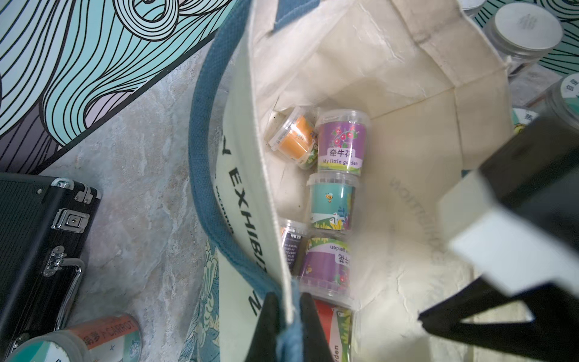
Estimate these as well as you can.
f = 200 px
Operator: Does the carrot-labelled jar near 107,332 appear deeper in the image than point 108,83? Answer yes or no.
Robot: No
Operator: between point 133,322 and point 141,84 which is further from camera
Robot: Point 141,84
Operator: Which is the far one, point 447,144 or point 270,338?
Robot: Point 447,144
Operator: Can you estimate how far the carrot-labelled jar near 107,332 is from point 270,338 (inches)? Round it.
Robot: 11 in
Operator: how far is point 141,84 from point 310,316 in real life
(in inches) Round it.
Robot: 20 in
